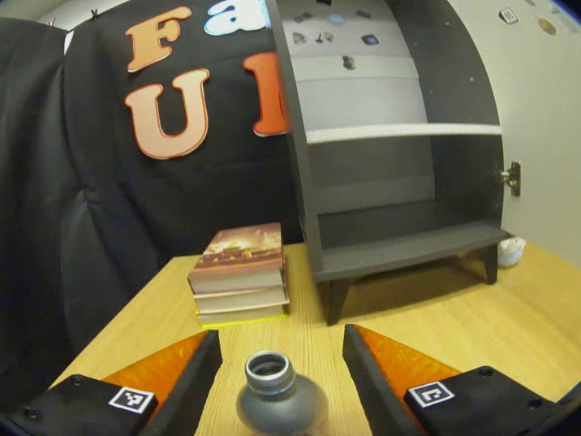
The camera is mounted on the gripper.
How far away does pixel (168, 53) sit from the point where this was shot (mm)?

around 677 millimeters

How far does the camera sit from pixel (263, 246) (mm)?

around 514 millimeters

Find how much deeper pixel (133, 131) is than pixel (395, 356) in this image. Answer in mm.

around 638 millimeters

Tell me the distance from the camera to pixel (96, 140). Answer in mm.

around 723 millimeters

Which one is closer to the lens, pixel (324, 172) or pixel (479, 221), in this image?

pixel (479, 221)

How far is pixel (395, 356) to pixel (96, 140) (mm)?

around 1062 millimeters

